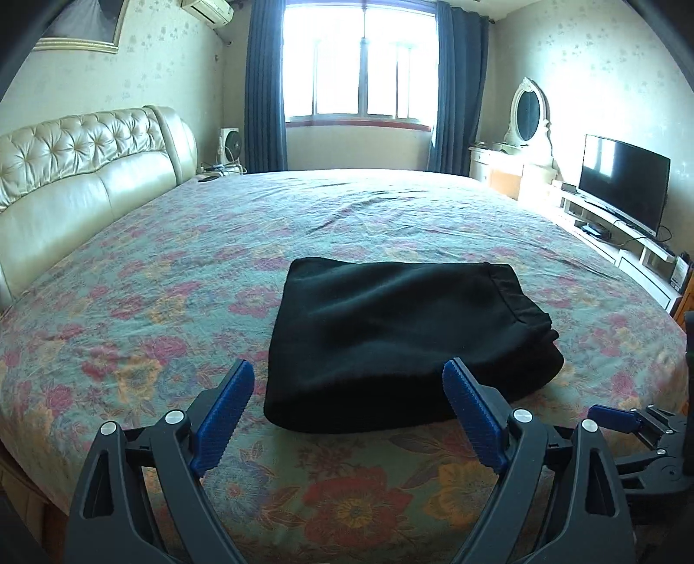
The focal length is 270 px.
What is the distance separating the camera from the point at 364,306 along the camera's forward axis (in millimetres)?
278

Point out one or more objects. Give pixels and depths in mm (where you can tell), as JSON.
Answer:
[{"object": "oval mirror", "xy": [526, 113]}, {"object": "TV", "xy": [620, 186]}, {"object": "small fan", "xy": [229, 143], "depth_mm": 2292}, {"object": "tufted cream headboard", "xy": [87, 173]}, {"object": "flowered bedspread", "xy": [173, 269], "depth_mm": 467}]

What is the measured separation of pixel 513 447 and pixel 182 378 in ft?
1.020

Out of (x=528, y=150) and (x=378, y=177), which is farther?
(x=528, y=150)

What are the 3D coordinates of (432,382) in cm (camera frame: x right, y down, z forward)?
(6.7, 7.4, 19.7)

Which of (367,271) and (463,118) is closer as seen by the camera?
(367,271)

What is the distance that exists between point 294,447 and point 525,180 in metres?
2.665

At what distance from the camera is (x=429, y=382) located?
7.76 inches

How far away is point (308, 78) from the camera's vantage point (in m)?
2.546

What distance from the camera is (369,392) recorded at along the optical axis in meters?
0.192

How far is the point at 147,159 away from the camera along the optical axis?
1000mm

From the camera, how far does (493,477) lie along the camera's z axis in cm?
16.2

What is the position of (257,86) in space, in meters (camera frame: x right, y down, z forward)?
(-1.063, -2.353, 2.266)

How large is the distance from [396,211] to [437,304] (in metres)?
0.552

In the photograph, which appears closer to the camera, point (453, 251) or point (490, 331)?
point (490, 331)

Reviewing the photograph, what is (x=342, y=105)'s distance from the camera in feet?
9.148

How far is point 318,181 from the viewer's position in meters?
1.182

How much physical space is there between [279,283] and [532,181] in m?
2.520
